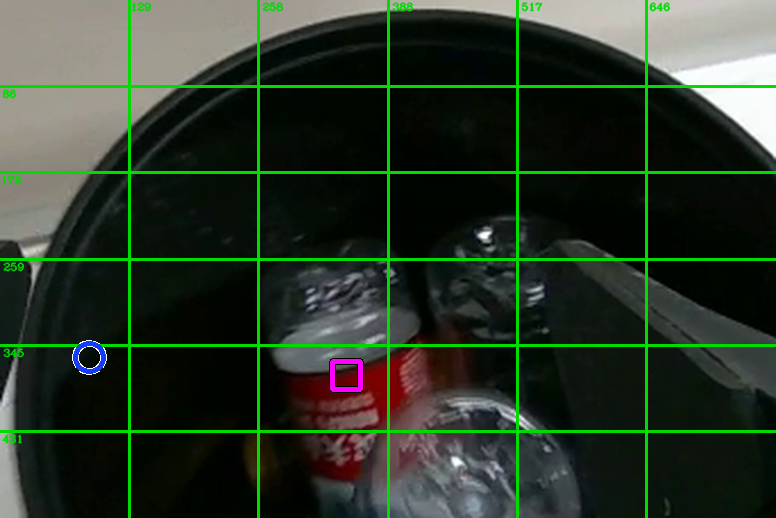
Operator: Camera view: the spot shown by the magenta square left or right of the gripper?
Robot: Right.
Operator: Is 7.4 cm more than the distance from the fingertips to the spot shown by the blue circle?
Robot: No.
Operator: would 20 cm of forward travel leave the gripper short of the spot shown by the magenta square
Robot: No.
